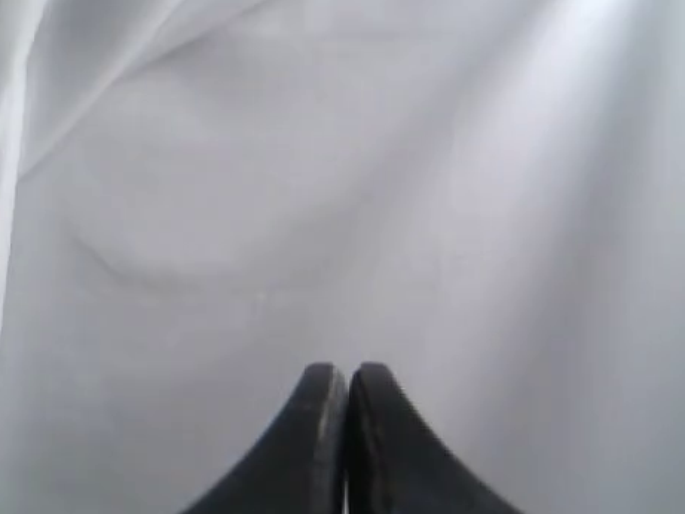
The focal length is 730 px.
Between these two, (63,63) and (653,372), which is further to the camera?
(63,63)

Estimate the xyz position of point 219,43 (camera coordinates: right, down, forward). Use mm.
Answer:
(-138, -239, 818)

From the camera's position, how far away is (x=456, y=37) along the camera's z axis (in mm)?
771

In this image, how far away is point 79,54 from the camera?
2.681 ft

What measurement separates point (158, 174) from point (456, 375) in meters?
0.373

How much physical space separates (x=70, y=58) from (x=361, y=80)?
1.078 ft

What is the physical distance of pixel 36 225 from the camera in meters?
0.781

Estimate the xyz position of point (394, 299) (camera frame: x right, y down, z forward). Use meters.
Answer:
(0.051, 0.041, 0.712)

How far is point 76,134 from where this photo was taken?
80.5 cm

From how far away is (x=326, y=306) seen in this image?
72.2 centimetres

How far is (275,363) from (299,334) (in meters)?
0.036

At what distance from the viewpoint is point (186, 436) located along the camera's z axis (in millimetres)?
727

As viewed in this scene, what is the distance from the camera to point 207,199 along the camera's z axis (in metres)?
0.763

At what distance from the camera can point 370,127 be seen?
758mm

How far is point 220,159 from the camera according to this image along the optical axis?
0.774 m

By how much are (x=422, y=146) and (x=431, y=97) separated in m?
0.057

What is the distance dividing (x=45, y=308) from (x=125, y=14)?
33.6cm

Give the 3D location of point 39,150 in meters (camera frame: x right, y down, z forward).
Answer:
(-0.328, -0.115, 0.794)

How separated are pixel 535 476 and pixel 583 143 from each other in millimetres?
319
